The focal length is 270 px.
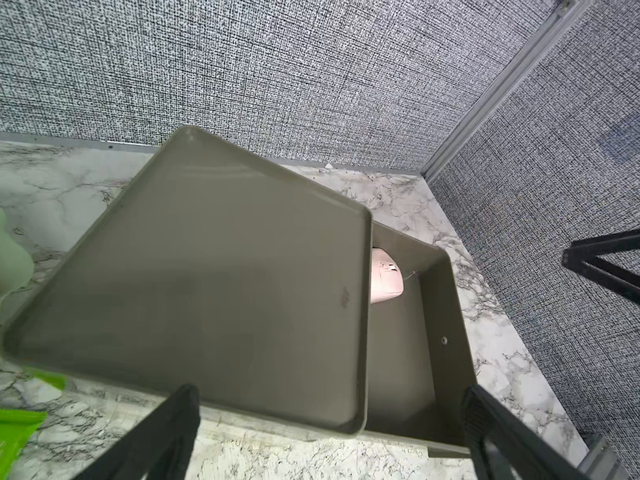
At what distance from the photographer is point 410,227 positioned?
0.66m

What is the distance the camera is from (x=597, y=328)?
0.56 m

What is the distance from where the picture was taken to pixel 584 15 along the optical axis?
55.4cm

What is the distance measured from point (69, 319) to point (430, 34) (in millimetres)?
670

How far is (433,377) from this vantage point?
30.3 centimetres

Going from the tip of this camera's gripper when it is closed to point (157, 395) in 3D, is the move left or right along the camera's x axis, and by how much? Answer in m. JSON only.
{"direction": "left", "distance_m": 0.084}

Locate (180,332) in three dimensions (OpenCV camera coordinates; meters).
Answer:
(-0.084, 0.052, 0.161)

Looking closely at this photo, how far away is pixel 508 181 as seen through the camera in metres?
0.68

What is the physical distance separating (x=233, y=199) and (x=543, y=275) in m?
0.73

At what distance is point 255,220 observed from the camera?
0.22 meters

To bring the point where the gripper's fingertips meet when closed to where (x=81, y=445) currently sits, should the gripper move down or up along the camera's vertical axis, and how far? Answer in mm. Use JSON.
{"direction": "down", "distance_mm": 136}

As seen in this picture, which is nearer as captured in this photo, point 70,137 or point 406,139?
point 70,137

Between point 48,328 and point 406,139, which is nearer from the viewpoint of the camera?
point 48,328

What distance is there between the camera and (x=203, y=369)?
157mm

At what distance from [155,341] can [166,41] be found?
1.395 feet

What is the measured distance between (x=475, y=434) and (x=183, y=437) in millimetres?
92

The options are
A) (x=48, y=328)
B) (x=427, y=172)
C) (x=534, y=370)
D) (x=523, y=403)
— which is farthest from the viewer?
(x=427, y=172)

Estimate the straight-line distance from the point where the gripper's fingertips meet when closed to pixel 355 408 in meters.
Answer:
0.11

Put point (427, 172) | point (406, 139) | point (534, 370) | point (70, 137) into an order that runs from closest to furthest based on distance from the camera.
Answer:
point (70, 137) < point (534, 370) < point (406, 139) < point (427, 172)

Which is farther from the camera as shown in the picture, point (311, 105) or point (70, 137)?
point (311, 105)

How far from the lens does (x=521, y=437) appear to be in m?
0.07

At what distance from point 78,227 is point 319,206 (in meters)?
0.33

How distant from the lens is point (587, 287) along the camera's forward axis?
0.57 metres

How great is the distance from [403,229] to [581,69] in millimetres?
474

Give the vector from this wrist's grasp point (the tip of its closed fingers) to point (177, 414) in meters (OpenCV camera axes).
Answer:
(-0.044, -0.002, -0.014)

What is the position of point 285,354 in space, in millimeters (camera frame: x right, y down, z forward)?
(-23, 72, 179)

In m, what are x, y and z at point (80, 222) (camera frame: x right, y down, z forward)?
(-0.319, -0.022, 0.359)
